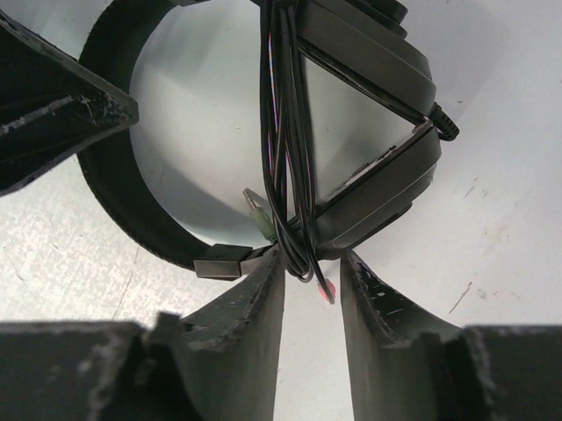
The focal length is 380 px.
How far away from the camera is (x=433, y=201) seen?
8.93 inches

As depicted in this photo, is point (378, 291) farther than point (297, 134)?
No

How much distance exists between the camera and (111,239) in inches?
9.77

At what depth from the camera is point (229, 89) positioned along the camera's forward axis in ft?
0.731

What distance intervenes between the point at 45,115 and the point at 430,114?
161mm

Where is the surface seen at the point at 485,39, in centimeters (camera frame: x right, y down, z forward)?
(11.7, -9.8, 20.5)

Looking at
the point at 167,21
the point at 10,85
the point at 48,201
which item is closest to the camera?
the point at 10,85

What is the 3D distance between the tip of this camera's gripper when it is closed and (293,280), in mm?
99

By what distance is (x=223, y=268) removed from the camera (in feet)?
0.664

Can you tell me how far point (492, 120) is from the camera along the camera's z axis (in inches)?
8.43

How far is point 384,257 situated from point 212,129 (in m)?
0.132

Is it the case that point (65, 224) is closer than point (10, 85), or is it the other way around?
point (10, 85)

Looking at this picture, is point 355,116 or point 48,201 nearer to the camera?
point 355,116

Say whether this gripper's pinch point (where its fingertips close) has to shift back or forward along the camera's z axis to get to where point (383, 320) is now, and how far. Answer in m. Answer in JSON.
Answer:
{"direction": "back", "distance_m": 0.073}

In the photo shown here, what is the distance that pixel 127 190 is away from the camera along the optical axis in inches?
8.64

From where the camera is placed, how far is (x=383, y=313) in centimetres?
8.1

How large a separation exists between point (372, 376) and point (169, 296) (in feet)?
0.688

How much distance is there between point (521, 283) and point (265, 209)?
0.569 feet

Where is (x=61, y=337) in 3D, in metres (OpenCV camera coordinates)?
(-0.020, 0.012, 0.036)

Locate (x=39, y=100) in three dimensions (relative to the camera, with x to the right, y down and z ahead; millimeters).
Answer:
(-91, -42, 149)

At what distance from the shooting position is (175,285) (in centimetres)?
25.2

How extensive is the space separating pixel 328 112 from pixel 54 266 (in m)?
0.201

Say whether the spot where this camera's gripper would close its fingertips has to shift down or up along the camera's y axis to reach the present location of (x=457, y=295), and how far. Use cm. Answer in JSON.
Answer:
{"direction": "down", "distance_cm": 3.8}

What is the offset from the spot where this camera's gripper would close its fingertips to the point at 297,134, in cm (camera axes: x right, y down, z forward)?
(-0.5, -4.9, 0.5)

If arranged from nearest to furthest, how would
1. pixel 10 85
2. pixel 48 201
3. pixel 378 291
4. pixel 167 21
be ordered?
pixel 378 291 → pixel 10 85 → pixel 167 21 → pixel 48 201

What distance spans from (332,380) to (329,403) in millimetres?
18

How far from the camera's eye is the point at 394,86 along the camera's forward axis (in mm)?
156
